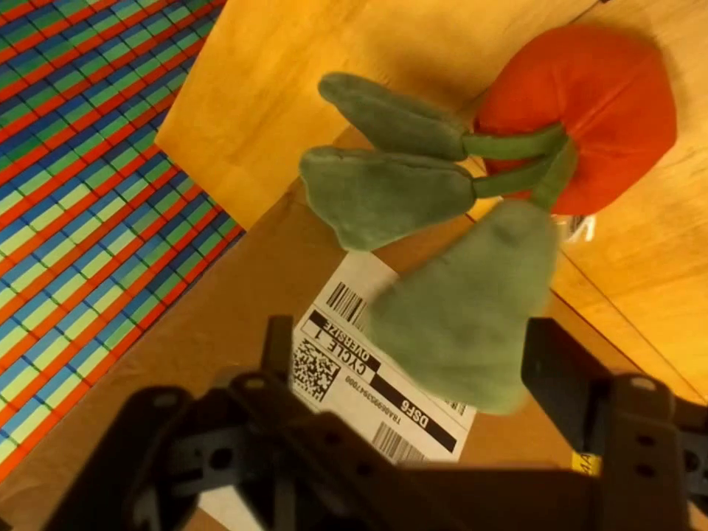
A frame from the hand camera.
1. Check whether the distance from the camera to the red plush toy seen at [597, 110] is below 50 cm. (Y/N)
Y
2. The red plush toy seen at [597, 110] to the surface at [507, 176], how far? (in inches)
1.7 in
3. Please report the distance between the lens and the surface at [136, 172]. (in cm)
70.7 cm
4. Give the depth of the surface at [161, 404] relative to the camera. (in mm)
106 mm
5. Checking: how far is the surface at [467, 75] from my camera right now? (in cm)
29.8 cm
